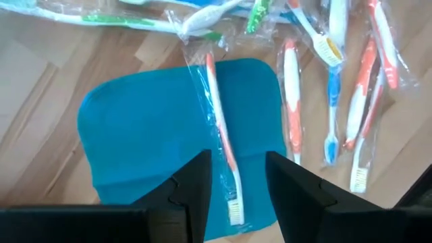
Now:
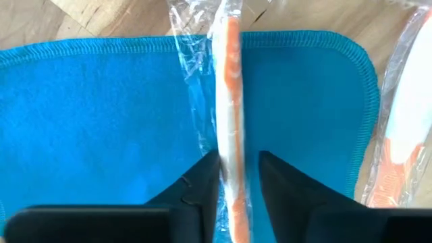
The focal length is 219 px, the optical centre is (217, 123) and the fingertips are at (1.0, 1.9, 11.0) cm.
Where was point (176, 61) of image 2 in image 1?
[190, 77]
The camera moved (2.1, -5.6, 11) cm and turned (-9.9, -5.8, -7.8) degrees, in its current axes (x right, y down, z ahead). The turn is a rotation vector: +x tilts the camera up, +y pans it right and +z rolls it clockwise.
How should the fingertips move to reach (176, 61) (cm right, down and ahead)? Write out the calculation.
Same point in image 1: (190, 77)
Lens distortion: small
Corrected for the turn = (190, 77) rotated by (9.9, 5.8, 7.8) degrees = (221, 34)
Parallax in x = 221 − 176 = 45 px
Pixels from centre = 221 − 217 = 4 px
Depth = (focal length × move right − pixels from centre × move ahead) ÷ parallax = (219 × 2.1 − 4 × 11) ÷ 45 = (459.9 − 44) ÷ 45 = 415.9 ÷ 45 = 9.2 cm
Right of the camera = (x − centre x) × depth ÷ focal length = (176 − 217) × 9.2 ÷ 219 = -1.7 cm
Down from the camera = (y − centre y) × depth ÷ focal length = (61 − 123) × 9.2 ÷ 219 = -2.6 cm
From the fingertips = (right, down, depth) − fingertips = (-1.7, -2.6, 9.2) − (1.0, 1.9, 11.0) = (-2.7, -4.5, -1.8) cm
Is that point where the fingertips would close? no
